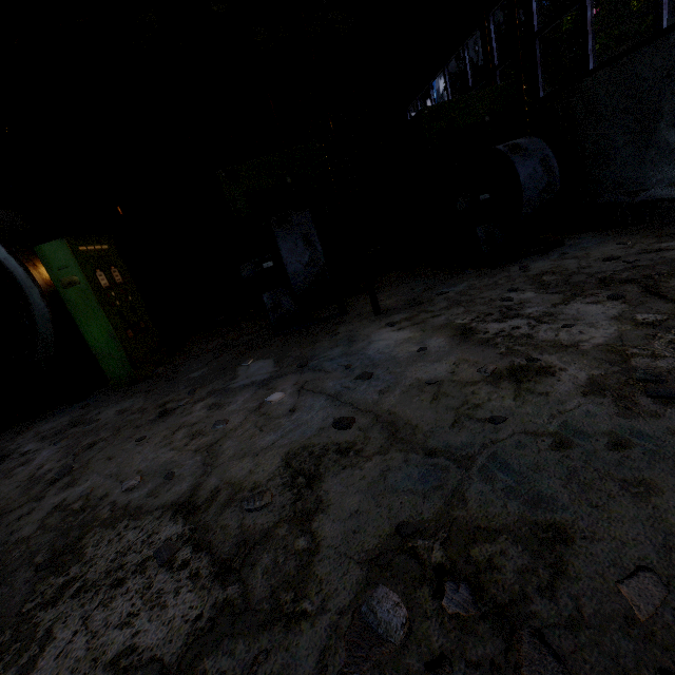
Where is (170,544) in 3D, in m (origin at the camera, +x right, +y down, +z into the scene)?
(-1.03, 1.27, 2.07)

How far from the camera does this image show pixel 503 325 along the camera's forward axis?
3.66m

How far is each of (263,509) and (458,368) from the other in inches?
79.0

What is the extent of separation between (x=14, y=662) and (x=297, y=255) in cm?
480

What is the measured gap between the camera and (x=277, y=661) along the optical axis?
1356 mm

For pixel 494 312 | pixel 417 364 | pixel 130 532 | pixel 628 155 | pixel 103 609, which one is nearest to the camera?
pixel 103 609

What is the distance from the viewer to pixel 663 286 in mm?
3418

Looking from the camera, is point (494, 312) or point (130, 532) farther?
point (494, 312)

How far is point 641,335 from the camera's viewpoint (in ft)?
8.94

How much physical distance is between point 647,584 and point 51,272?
689cm

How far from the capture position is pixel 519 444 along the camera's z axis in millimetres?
2041

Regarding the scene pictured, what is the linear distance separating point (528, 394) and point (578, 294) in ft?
6.92

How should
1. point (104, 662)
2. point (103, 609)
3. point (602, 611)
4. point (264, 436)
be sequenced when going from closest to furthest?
point (602, 611) < point (104, 662) < point (103, 609) < point (264, 436)

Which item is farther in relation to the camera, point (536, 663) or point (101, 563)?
point (101, 563)

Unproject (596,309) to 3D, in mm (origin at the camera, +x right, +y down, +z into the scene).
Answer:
(2589, -279, 3375)

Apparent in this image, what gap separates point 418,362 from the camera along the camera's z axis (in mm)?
3436

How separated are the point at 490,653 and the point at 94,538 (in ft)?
8.39

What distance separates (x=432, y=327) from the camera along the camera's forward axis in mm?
4195

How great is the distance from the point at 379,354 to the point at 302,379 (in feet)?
3.05

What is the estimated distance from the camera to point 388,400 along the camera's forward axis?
9.61 feet

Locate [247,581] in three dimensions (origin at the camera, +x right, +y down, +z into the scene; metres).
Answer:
(-0.46, 1.25, 1.72)

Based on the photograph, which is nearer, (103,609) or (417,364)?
(103,609)

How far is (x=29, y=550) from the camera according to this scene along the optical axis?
2.46 metres
